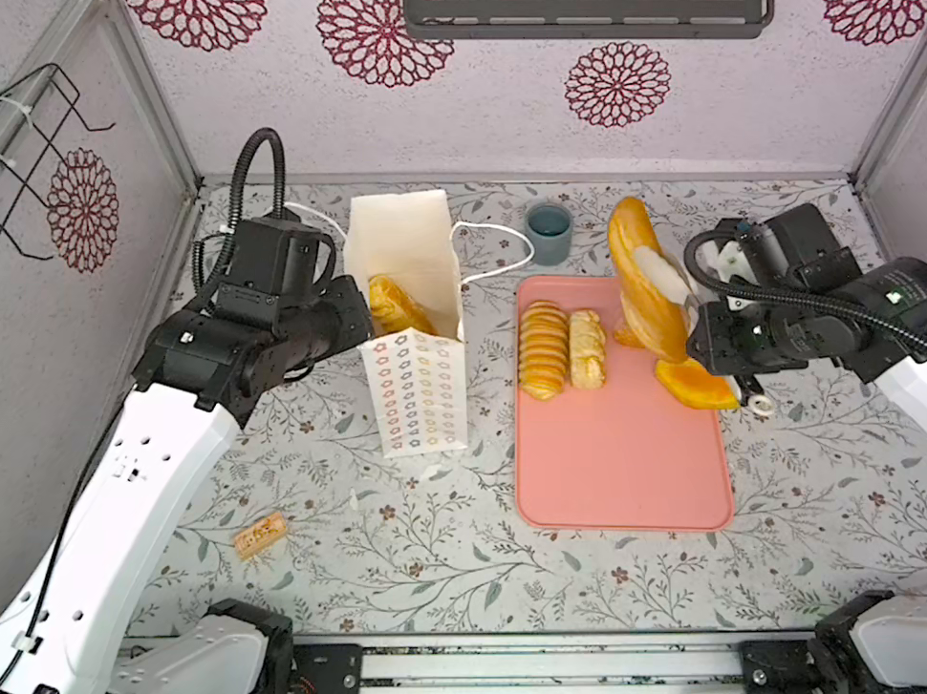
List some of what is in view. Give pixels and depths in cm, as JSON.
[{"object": "small wooden block", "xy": [272, 529], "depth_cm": 84.6}, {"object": "pink tray mat", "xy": [620, 452], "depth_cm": 89.7}]
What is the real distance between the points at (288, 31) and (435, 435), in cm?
62.5
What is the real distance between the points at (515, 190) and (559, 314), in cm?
30.0
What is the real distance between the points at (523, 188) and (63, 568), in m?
0.931
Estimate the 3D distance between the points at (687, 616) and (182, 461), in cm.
60.9
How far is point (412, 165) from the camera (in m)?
1.269
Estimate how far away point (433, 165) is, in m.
1.267
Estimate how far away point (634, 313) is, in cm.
82.3
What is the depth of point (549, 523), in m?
0.858
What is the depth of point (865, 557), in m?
0.847
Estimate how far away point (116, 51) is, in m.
1.038
